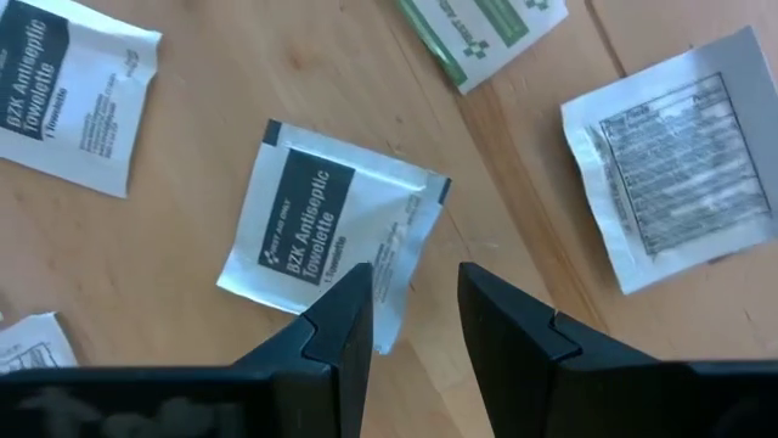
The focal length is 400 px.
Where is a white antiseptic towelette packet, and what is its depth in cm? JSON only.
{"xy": [671, 133], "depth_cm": 10.8}
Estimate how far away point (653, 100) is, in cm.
10.8
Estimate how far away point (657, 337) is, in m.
0.116
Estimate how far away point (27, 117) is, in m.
0.118
